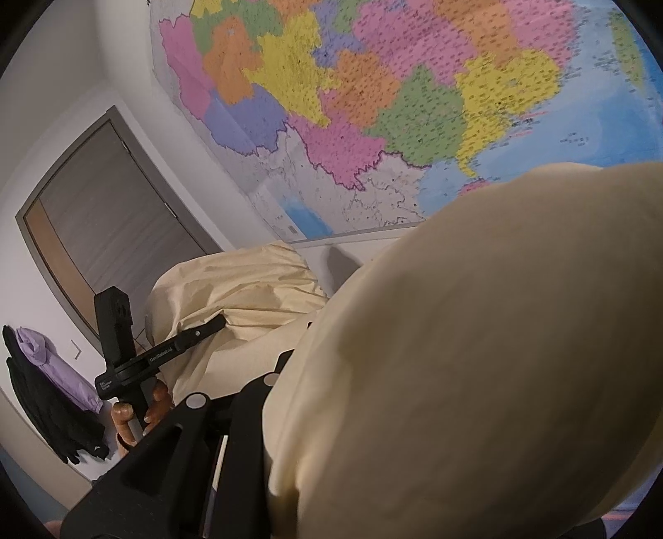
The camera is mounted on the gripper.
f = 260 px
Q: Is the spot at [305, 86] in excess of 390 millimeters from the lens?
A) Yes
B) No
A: B) No
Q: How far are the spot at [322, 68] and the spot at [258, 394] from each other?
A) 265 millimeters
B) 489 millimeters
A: A) 265 millimeters
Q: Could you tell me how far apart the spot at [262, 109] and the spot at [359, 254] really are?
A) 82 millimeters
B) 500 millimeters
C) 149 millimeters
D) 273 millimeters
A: D) 273 millimeters
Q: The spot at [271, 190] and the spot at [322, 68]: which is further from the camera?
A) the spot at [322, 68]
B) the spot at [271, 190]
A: B) the spot at [271, 190]
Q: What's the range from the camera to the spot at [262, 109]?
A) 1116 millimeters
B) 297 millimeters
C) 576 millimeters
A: B) 297 millimeters
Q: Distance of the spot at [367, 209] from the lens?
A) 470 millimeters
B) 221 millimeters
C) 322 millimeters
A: C) 322 millimeters
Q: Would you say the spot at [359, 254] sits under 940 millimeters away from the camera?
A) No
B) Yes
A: B) Yes
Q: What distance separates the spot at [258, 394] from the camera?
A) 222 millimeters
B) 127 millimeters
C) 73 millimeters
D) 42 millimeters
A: C) 73 millimeters
